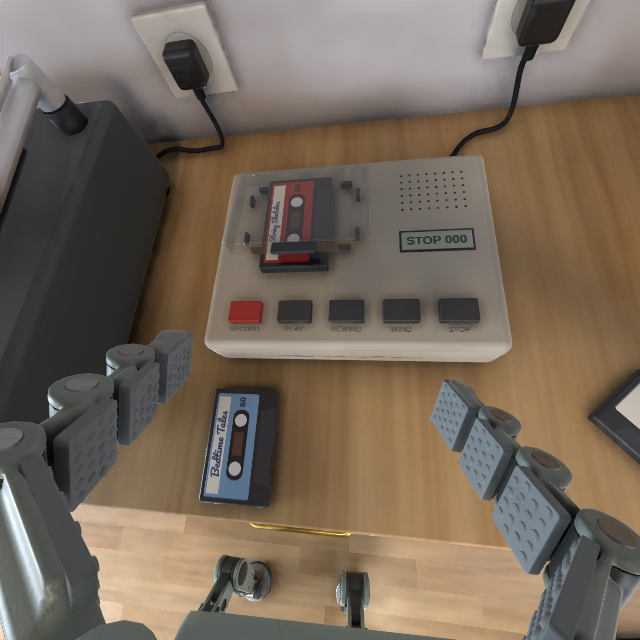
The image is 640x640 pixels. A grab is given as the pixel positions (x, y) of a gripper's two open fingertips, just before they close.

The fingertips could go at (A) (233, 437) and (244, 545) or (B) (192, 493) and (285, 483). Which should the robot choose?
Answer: B

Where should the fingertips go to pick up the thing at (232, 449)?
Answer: [[201, 441], [287, 447]]

